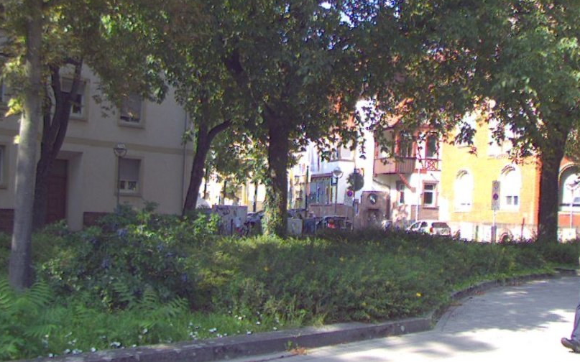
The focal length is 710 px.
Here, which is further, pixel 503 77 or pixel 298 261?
pixel 503 77

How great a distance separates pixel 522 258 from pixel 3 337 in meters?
13.2

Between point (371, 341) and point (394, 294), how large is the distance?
970 millimetres

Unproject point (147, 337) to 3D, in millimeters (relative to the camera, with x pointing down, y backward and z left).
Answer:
(1371, -6315, 1293)

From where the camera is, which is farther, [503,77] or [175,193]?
[175,193]

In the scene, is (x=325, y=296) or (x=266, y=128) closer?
(x=325, y=296)

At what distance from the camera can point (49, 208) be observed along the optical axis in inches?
1167

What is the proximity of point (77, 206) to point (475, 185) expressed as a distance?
88.2 ft

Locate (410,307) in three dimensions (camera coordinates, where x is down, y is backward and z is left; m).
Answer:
(1.41, -8.38, -1.37)

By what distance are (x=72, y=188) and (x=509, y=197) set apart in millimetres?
26412

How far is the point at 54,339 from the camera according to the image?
19.2 ft

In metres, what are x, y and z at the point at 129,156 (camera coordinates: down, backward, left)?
(-1.07, -31.93, 7.30)

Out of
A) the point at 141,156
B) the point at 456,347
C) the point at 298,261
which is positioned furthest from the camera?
the point at 141,156

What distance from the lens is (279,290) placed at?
302 inches

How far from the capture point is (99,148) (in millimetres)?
30695

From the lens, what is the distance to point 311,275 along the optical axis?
8.19m

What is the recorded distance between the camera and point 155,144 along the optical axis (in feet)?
107

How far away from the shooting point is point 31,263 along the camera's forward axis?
9.92 m

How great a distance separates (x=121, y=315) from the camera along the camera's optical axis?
718 cm

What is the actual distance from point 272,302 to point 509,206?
38393mm

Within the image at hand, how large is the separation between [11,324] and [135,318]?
1.18m

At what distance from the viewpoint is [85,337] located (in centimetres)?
592

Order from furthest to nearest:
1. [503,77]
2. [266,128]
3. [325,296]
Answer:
[266,128] → [503,77] → [325,296]
